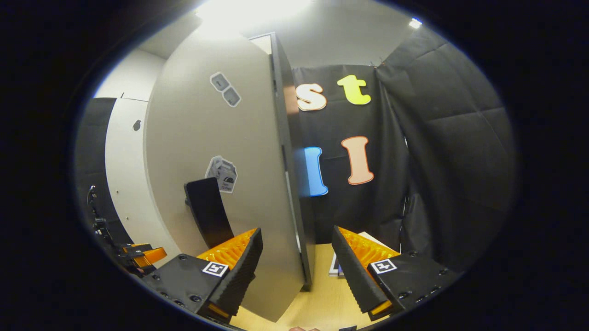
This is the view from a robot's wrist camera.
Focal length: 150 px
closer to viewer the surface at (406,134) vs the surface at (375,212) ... surface at (406,134)
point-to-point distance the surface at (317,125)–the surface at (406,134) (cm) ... 55
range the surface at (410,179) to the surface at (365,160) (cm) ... 33
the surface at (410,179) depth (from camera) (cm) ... 68
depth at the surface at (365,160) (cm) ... 78
